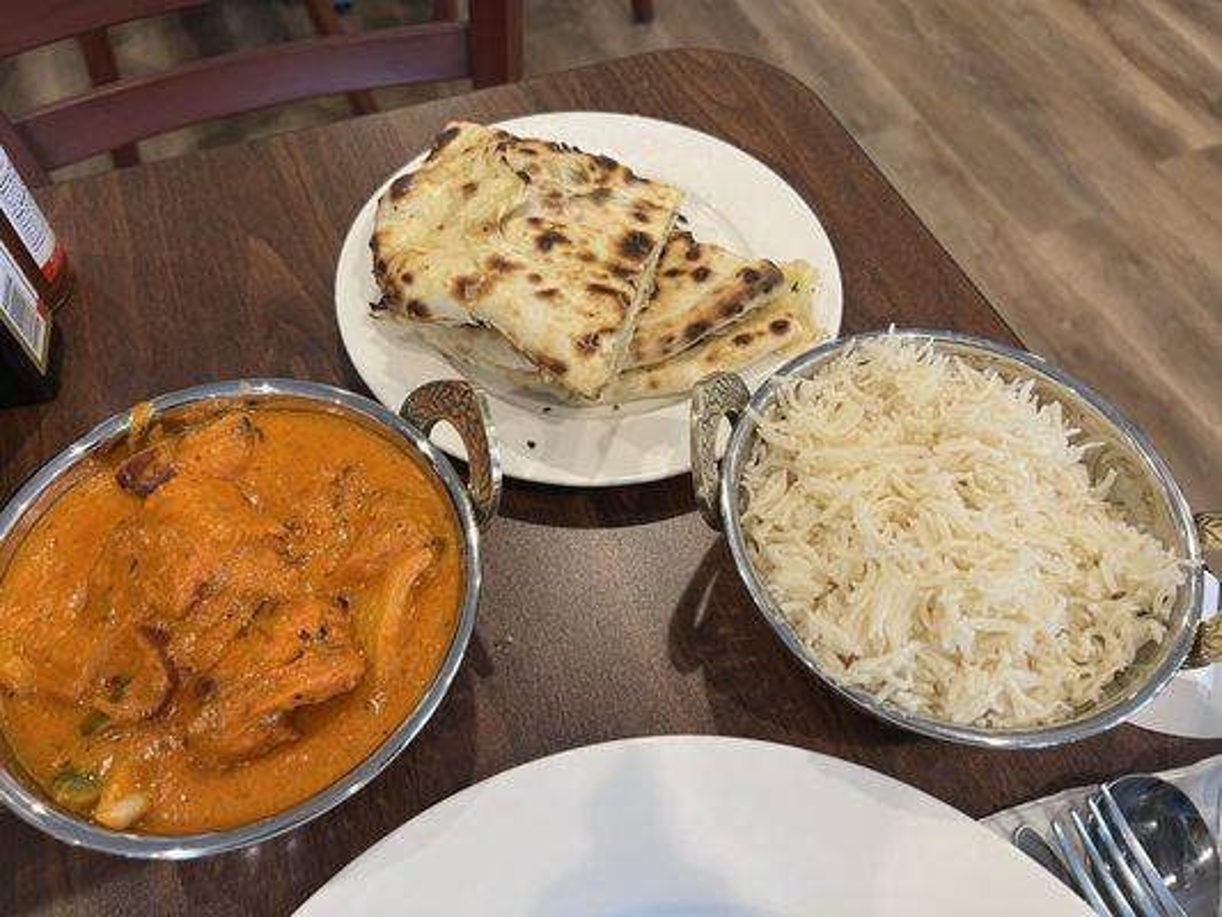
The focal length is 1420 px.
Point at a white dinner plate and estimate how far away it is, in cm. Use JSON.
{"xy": [606, 429], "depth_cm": 50.1}
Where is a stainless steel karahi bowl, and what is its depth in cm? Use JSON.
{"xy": [1113, 455], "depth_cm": 46.0}
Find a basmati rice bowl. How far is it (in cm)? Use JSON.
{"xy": [964, 539], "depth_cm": 43.7}
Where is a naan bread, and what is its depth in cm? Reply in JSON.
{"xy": [661, 377], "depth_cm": 51.9}
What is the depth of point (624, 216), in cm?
54.7
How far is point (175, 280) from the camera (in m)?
0.556
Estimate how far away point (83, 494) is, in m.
0.441
